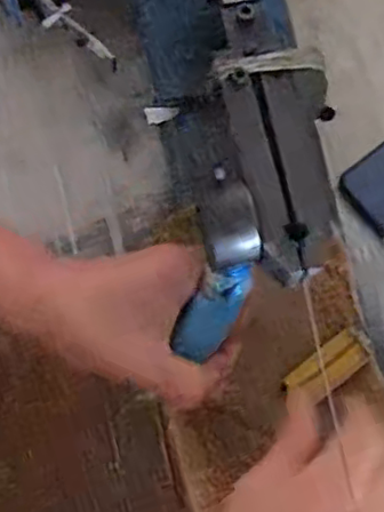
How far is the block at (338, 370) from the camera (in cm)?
40.5
